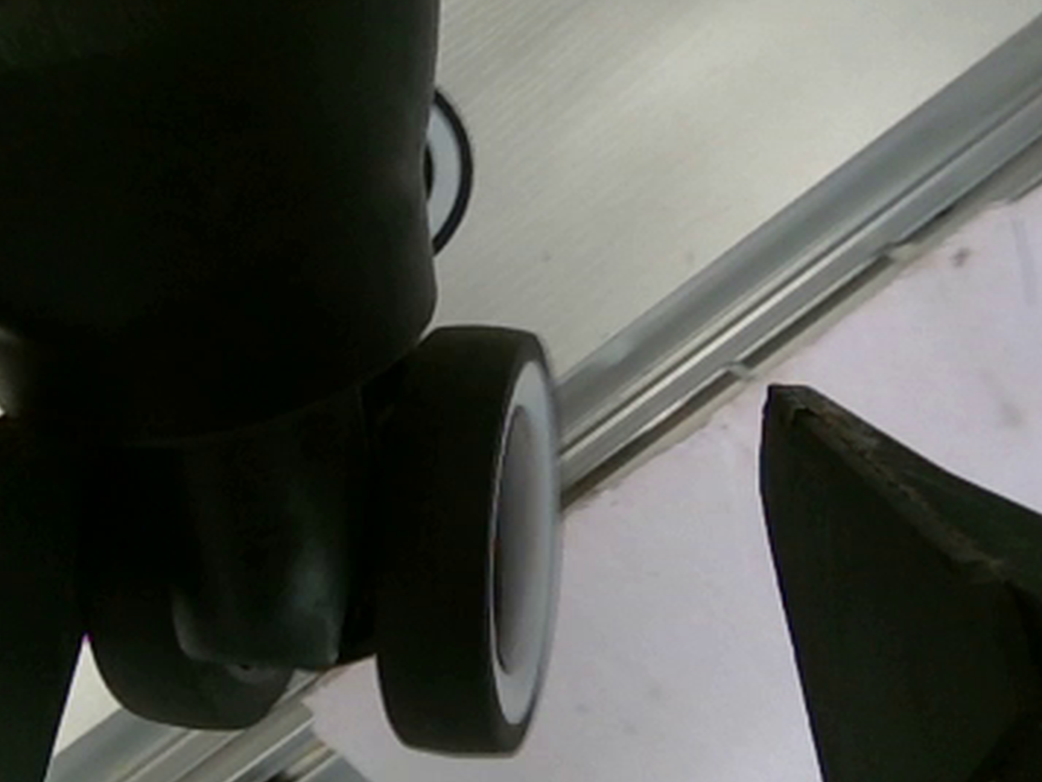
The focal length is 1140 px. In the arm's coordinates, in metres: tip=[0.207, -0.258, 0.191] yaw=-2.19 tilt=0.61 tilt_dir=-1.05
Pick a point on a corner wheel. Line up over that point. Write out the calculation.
Corner wheel: pixel (468, 535)
Spot straight below the gripper: (446, 406)
Offset right in the image ≈ -0.003 m
Offset up in the image ≈ -0.004 m
Image right, in the arm's axes = (cos(yaw), sin(yaw)) = (cos(-2.19), sin(-2.19)) = (-0.580, -0.814)
Image up, in the arm's axes = (-sin(yaw), cos(yaw)) = (0.814, -0.580)
Move = offset right × image right + offset up × image up = -0.003 × (-0.580, -0.814) + (-0.004) × (0.814, -0.580) = (-0.002, 0.005) m
New position = tip + move = (0.207, -0.258) + (-0.002, 0.005) = (0.205, -0.253) m
Length of the move = √((-0.002)² + 0.005²) = 0.005 m
Lined up to begin with (within 0.02 m)? 0.005 < 0.02, so yes
